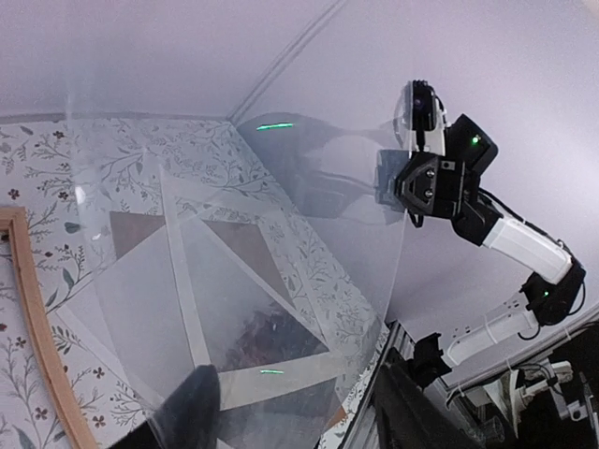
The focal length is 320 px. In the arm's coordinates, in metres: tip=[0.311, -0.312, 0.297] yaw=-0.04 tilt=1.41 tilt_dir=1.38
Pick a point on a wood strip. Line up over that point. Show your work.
Wood strip: at (84, 435)
Where the gripper would land: (99, 438)
Gap right in the picture ≈ -0.019 m
Gap up in the picture ≈ -0.006 m
Picture right, in the arm's axes = (cos(yaw), sin(yaw)) = (cos(-0.04), sin(-0.04)) = (0.999, -0.040)
Picture up, in the arm's axes = (-sin(yaw), cos(yaw)) = (0.040, 0.999)
Move = gap right × picture right + gap up × picture up = -0.019 × (0.999, -0.040) + (-0.006) × (0.040, 0.999) = (-0.019, -0.005) m
New position = tip + move = (0.311, -0.312) + (-0.019, -0.005) = (0.292, -0.317) m
Length of the move = √((-0.019)² + (-0.005)²) = 0.01965 m
Lined up before moving (within 0.02 m)? 0.01965 < 0.02, so yes
